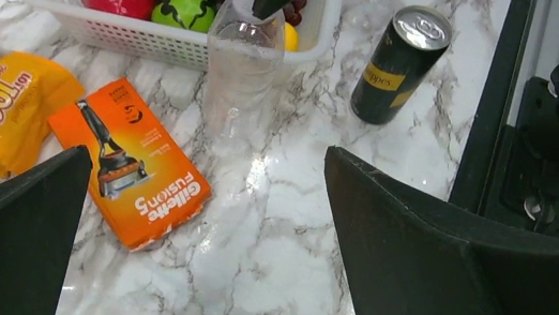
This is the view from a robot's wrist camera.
Sweeping your eyes across from the left edge, would the orange razor box @ column 146, row 189 be seen before or after the midpoint? before
Which side of the image is free of the orange razor box @ column 146, row 189, right or left? right
Say someone nudges the metal lid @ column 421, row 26 straight away from the middle of the picture. Would it slide right or left? right
